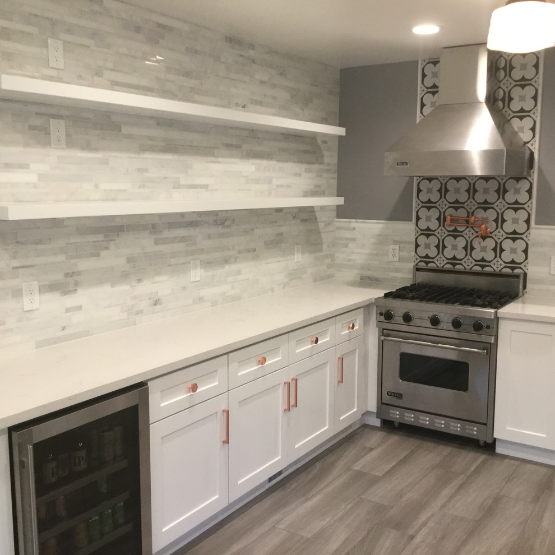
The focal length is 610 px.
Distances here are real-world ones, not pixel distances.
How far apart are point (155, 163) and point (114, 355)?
1035 millimetres

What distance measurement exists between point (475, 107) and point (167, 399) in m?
2.50

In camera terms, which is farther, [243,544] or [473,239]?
[473,239]

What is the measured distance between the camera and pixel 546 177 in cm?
372

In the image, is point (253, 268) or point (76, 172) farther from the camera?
point (253, 268)

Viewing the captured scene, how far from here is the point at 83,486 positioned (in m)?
2.11

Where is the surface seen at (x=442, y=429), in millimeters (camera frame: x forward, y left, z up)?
(3656, -987, -910)

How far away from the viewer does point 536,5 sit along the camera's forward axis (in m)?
2.18

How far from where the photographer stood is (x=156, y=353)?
2.48 meters

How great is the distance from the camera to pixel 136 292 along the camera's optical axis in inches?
118

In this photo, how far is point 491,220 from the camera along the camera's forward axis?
3.92m

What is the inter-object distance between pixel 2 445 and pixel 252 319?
59.9 inches

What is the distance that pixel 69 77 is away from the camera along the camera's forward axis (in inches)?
101

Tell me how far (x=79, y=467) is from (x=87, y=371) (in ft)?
1.13

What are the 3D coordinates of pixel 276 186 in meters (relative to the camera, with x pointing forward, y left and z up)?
(3.88, 0.01, 0.57)

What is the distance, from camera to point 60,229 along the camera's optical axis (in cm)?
261

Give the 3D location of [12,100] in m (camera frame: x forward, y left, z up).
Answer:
(2.36, 1.02, 0.68)

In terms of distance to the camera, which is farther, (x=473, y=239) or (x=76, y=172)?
(x=473, y=239)

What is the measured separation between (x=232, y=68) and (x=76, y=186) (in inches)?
49.4

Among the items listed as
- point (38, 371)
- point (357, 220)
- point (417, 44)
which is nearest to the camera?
point (38, 371)

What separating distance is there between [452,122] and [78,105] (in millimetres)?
2153

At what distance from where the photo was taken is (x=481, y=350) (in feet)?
11.4

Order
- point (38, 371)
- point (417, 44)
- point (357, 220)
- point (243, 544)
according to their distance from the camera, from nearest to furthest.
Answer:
1. point (38, 371)
2. point (243, 544)
3. point (417, 44)
4. point (357, 220)
